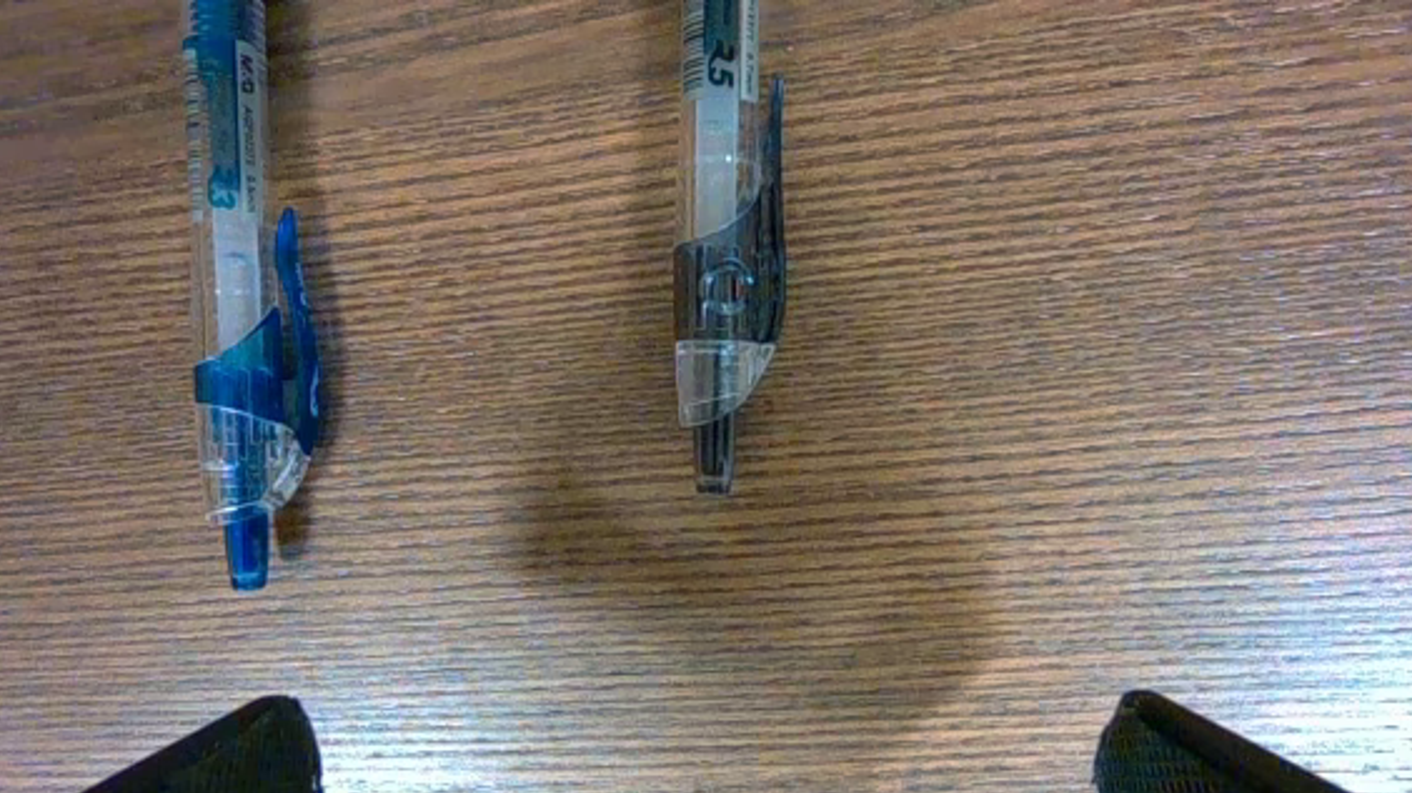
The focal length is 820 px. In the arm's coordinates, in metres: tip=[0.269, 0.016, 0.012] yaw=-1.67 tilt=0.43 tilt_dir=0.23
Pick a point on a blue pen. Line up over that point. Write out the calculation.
Blue pen: pixel (259, 441)
Going straight down, the gripper lands at: (739, 678)
Error right in the image: about -0.069 m
Error up in the image: about 0.033 m
Image right, in the arm's axes = (cos(yaw), sin(yaw)) = (cos(-1.67), sin(-1.67)) = (-0.099, -0.995)
Image up, in the arm's axes = (-sin(yaw), cos(yaw)) = (0.995, -0.099)
Move = error right * image right + error up * image up = -0.069 * (-0.099, -0.995) + 0.033 * (0.995, -0.099) = (0.040, 0.065) m
Target = tip + move = (0.269, 0.016) + (0.040, 0.065) = (0.309, 0.081) m
Distance to move = sqrt(0.040^2 + 0.065^2) = 0.076 m
Already lined up (within 0.02 m)? 0.076 >= 0.02, so no
